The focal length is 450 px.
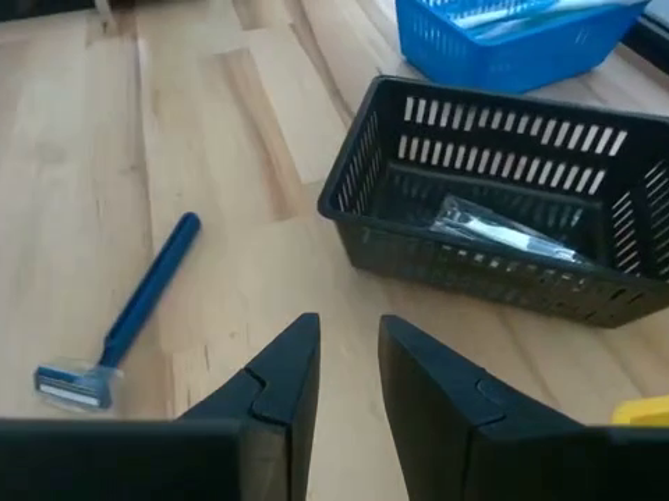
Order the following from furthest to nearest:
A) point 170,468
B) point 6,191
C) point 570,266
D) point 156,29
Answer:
point 156,29, point 6,191, point 570,266, point 170,468

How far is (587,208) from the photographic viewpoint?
263mm

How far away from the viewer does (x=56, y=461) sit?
0.111 feet

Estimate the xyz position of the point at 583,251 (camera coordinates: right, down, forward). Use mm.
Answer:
(130, 0, 243)

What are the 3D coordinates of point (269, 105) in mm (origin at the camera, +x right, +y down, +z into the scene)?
(-48, -107, 332)

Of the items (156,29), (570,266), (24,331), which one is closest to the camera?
(570,266)

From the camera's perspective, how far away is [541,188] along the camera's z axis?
0.883 ft

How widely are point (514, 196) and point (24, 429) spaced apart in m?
0.272

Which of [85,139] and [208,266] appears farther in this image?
[85,139]

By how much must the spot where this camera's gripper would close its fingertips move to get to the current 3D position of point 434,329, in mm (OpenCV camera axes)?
(42, 18, 109)

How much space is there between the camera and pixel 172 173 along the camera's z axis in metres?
0.287

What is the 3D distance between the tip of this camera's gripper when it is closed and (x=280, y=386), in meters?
0.044

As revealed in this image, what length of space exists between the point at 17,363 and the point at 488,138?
0.270 metres

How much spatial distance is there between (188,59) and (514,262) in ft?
1.034

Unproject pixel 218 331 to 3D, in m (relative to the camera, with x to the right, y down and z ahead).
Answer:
(-0.056, 0.039, 0.217)

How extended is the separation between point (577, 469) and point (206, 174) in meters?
0.273

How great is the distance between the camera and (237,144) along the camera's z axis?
0.305 m

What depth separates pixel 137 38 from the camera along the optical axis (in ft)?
1.296

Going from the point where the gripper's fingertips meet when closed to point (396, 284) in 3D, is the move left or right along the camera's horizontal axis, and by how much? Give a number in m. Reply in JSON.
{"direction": "right", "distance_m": 0.026}

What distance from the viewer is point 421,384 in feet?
0.264

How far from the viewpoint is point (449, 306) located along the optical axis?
8.91 inches

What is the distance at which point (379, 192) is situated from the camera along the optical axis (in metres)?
0.271

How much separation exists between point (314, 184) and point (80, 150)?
16.5cm

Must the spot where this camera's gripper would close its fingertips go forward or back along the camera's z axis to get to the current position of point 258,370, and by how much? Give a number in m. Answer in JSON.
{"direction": "back", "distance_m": 0.037}

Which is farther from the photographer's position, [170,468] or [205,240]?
[205,240]

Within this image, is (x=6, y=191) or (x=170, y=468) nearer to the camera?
(x=170, y=468)

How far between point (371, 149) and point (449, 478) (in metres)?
0.206
